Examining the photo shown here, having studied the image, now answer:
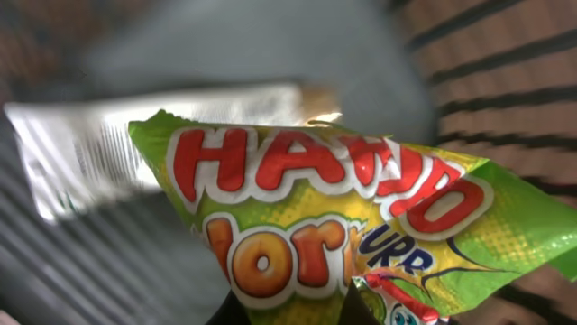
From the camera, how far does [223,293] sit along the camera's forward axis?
265 mm

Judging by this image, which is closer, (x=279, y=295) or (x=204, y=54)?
(x=279, y=295)

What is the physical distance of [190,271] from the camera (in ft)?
0.85

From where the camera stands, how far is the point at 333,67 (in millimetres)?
276

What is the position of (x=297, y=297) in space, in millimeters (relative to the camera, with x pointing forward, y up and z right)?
(64, -29, 2)

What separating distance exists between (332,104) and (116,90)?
0.18m

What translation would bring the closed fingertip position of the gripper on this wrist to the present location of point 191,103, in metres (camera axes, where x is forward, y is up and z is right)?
(0.148, 0.084, -0.081)

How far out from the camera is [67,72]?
0.21 m

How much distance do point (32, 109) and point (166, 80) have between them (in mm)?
94

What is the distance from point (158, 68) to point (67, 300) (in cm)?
20.2

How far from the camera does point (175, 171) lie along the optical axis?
0.07 meters

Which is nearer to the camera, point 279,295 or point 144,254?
point 279,295

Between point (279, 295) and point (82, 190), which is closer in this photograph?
point (279, 295)

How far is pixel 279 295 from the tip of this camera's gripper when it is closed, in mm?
32

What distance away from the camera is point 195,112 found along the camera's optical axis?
243 mm

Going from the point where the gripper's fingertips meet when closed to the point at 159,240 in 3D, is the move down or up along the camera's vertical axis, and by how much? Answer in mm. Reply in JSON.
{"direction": "down", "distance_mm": 32}

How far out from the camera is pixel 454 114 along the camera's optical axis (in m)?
0.26

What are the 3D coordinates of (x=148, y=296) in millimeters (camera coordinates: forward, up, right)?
(251, -115, -122)

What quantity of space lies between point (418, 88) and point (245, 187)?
258 millimetres

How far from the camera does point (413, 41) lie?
0.848ft

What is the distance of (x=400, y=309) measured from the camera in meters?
0.11

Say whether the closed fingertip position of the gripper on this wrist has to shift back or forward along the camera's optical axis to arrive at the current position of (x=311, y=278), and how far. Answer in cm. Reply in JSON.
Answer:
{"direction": "back", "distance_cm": 3.1}

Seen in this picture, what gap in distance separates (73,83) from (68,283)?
15.9 centimetres

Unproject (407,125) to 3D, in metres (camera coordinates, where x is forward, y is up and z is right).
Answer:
(0.291, 0.037, 0.117)

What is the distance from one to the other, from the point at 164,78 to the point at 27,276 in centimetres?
18.6
